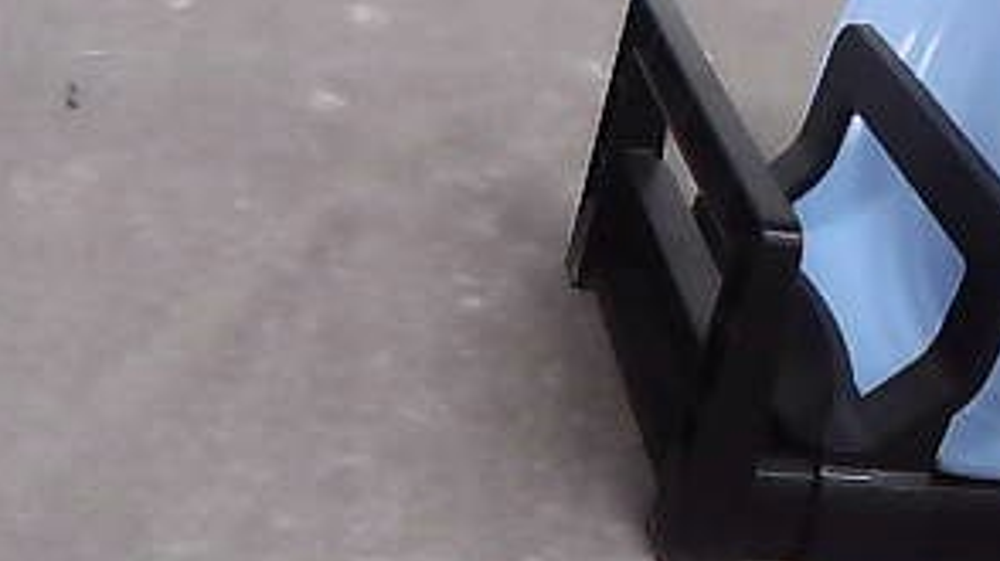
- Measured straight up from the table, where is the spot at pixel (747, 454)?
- 2.7cm
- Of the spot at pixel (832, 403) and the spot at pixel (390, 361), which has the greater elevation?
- the spot at pixel (832, 403)
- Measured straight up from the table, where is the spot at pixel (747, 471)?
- 2.3cm
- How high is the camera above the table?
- 20.6cm
